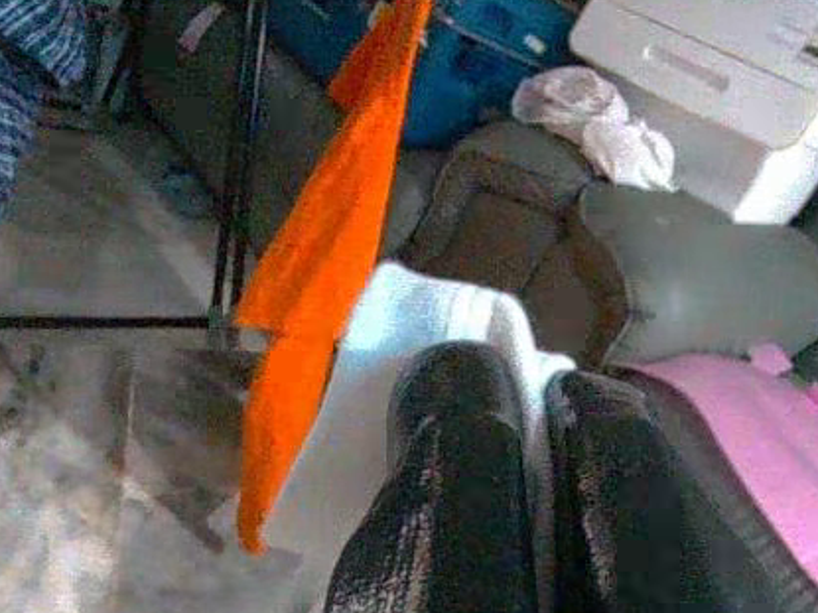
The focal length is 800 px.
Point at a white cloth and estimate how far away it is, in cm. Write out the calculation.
Location: (580, 105)
Edge pixels: (530, 78), (672, 171)
Apparent size = √((672 − 530)² + (171 − 78)²) = 170 px
Physical size ≈ 22.0 cm
Distance = focal length × physical size / apparent size = 800 × 22.0 / 170 = 103.5 cm
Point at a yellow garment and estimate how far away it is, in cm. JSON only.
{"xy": [312, 272], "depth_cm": 70.8}
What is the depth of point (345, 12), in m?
1.112
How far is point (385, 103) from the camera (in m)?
0.674
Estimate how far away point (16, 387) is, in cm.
97.0
